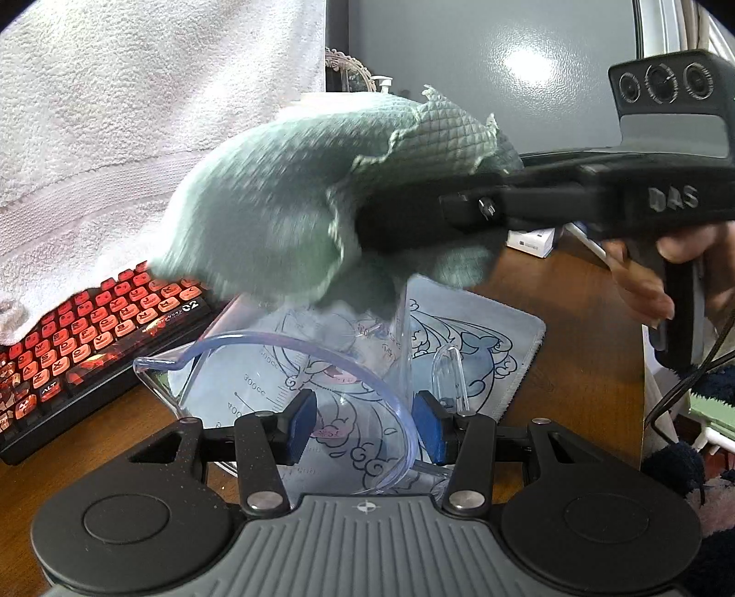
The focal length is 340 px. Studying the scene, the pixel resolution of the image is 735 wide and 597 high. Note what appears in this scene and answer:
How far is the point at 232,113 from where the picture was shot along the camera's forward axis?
29.7cm

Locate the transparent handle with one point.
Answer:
(452,376)

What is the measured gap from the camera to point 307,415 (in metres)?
0.117

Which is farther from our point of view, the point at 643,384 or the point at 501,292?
the point at 501,292

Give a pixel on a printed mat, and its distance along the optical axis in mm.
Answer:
(486, 329), 228 mm

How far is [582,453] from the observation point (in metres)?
0.071

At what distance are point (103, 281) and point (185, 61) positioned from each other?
219 millimetres

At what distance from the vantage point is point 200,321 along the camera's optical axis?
21.4 cm

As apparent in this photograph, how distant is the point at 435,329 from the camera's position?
231 millimetres

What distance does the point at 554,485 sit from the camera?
0.195 ft

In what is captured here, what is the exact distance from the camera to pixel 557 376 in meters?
0.191

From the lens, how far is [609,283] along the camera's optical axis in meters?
0.300

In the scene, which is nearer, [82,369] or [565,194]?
[565,194]

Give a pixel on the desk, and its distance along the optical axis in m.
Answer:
(583, 329), 0.231 m

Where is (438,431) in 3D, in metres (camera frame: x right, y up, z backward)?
(0.021, -0.034, -0.097)

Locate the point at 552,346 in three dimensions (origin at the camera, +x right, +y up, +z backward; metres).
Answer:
(0.128, -0.020, -0.215)

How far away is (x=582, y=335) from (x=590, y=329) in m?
0.016

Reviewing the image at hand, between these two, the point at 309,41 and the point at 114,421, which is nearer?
the point at 114,421

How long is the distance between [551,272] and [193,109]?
39.8 cm

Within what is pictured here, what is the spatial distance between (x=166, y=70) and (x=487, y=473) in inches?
14.42
